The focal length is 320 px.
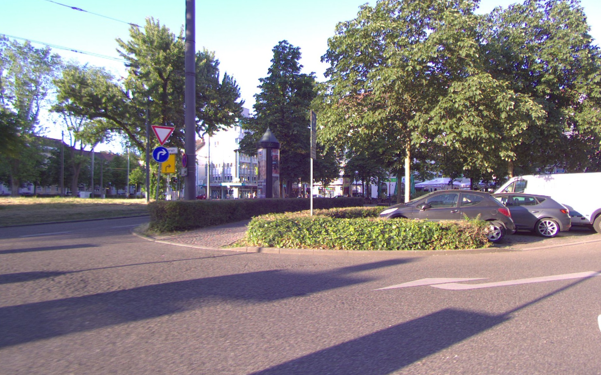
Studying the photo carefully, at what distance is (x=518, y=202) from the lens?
11.3m

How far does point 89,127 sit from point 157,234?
1237 inches

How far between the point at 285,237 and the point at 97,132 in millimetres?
36358

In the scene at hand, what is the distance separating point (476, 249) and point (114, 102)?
36.4 m

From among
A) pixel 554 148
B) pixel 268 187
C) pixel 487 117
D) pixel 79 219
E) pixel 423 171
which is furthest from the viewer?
pixel 423 171

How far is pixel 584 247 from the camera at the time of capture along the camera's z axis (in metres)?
8.72

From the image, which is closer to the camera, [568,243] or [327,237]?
[327,237]

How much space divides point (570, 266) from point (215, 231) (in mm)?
8742

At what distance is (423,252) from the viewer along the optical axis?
7511 millimetres

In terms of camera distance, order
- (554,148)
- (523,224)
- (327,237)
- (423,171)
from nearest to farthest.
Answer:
(327,237) < (523,224) < (554,148) < (423,171)

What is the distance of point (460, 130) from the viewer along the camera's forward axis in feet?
34.2

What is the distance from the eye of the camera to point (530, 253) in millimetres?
7819

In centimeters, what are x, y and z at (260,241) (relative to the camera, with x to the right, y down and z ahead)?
(-98, 126, 784)

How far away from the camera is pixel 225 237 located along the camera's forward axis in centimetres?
912

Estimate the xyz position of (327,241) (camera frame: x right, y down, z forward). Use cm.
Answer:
(64, 122, 760)

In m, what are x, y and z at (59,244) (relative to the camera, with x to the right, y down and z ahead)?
(-5.84, 1.33, 7.85)

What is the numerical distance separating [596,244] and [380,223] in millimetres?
6445

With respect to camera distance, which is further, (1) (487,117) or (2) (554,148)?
(2) (554,148)

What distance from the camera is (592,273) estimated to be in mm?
6044

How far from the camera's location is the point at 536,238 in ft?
33.2

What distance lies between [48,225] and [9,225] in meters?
1.68

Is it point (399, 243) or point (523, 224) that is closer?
point (399, 243)

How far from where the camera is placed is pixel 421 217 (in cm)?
1004
